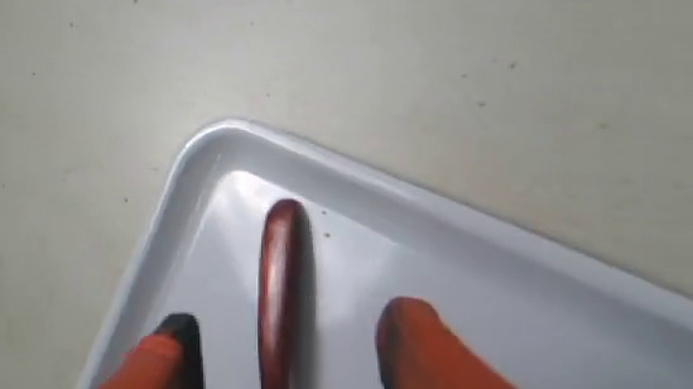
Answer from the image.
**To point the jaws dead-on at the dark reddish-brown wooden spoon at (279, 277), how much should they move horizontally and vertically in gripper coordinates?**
0.3 cm to the left, 2.6 cm down

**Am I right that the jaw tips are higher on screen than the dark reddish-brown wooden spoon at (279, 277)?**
no

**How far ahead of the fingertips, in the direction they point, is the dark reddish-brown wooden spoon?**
8.3 cm

